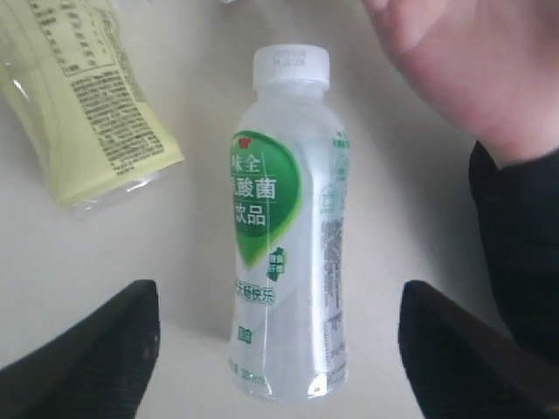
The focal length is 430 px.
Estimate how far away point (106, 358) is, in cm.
8.6
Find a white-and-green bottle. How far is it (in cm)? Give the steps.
Location: (279, 227)
Edges: (289, 400), (290, 44)
Size in pixels = √((290 − 289)² + (400 − 44)²) = 356 px
Real size ≈ 17.0 cm
Depth = focal length × real size ÷ size in pixels = 430 × 17.0 ÷ 356 = 20.5 cm
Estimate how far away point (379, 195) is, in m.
0.280
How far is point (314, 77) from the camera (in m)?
0.214
